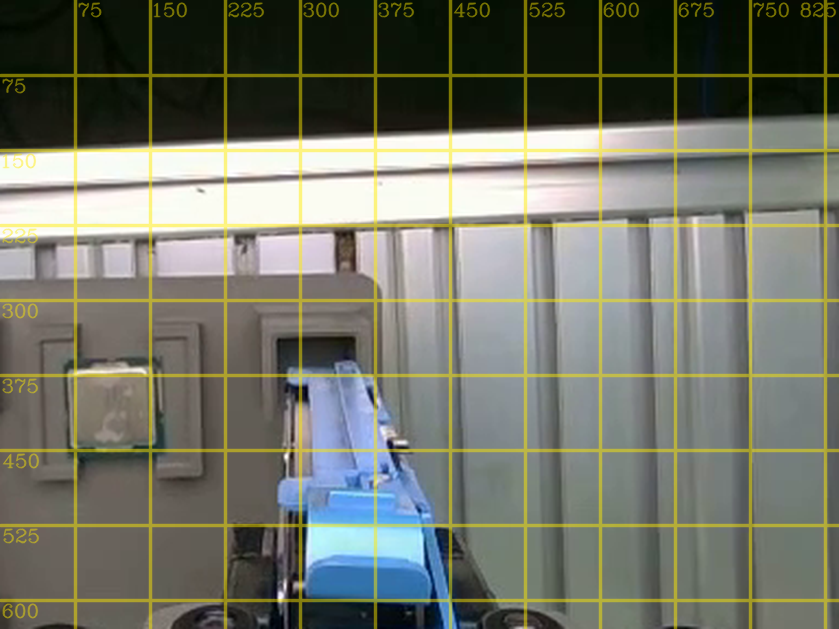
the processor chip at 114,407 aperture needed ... 1.4 in
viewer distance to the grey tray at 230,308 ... 13.3 in
